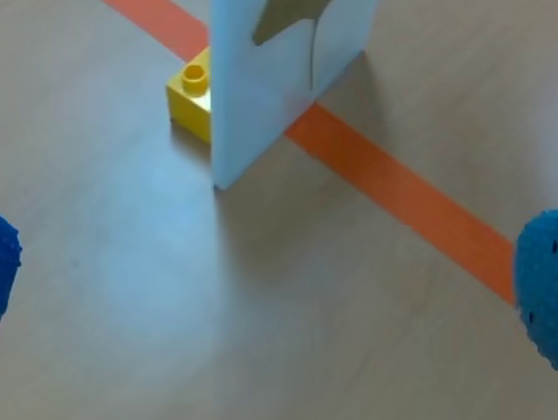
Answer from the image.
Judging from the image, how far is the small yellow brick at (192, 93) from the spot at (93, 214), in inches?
2.1 in
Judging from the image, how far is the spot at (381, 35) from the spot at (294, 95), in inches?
2.4 in
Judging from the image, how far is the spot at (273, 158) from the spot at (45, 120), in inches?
3.4 in
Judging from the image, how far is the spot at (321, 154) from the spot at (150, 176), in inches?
2.4 in
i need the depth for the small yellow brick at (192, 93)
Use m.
0.216 m from the camera.
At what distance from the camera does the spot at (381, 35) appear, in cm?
The spot at (381, 35) sits about 26.0 cm away.
